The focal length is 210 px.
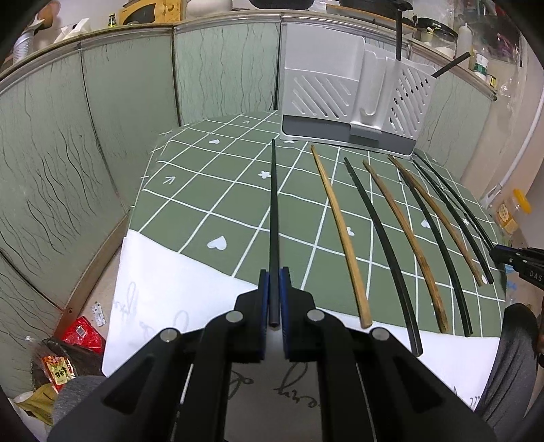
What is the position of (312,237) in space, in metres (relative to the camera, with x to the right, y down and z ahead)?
(0.034, 0.009, 0.173)

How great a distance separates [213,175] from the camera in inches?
8.85

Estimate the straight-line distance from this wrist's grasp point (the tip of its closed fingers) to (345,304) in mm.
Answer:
56

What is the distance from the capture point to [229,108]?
74.8cm

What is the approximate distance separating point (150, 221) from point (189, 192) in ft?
0.17

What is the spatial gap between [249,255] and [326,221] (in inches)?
3.04

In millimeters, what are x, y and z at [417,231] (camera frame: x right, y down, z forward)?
(155, 6, 184)

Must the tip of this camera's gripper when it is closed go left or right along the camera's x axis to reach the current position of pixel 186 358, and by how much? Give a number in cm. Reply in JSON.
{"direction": "left", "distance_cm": 3.3}

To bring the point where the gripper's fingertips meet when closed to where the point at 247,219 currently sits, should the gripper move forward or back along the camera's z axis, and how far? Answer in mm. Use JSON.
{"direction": "forward", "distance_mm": 52}

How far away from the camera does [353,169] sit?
9.78 inches

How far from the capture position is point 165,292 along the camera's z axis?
5.09 inches

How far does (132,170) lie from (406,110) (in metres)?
0.85

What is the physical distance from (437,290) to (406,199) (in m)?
0.13

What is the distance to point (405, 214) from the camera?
20.2 centimetres

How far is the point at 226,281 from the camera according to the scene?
0.463 ft

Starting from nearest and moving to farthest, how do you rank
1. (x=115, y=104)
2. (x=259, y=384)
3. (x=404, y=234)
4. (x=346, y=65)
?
(x=259, y=384)
(x=404, y=234)
(x=346, y=65)
(x=115, y=104)

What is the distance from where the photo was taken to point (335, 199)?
0.655 feet

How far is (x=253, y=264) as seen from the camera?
152mm

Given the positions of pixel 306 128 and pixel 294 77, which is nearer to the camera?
pixel 294 77

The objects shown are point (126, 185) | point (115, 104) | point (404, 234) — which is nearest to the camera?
point (404, 234)

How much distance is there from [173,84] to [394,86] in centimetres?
87.8

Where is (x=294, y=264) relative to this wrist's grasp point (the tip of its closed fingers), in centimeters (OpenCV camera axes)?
(1.7, -0.6, 2.4)

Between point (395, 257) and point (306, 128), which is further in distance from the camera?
point (306, 128)

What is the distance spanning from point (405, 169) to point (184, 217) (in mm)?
304

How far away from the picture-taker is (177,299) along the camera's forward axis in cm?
12.7

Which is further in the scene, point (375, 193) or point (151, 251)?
point (375, 193)

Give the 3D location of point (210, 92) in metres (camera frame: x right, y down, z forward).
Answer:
(-0.255, -0.550, 0.709)
